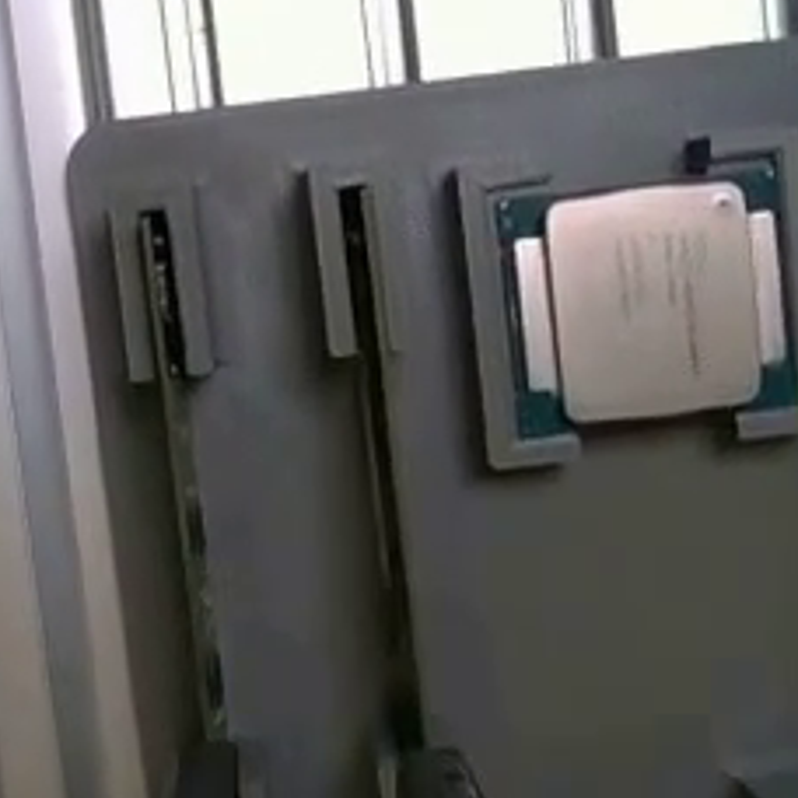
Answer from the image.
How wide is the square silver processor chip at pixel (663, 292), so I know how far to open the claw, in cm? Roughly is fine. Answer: 4 cm
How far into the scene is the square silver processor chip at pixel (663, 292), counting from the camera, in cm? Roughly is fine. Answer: 25 cm
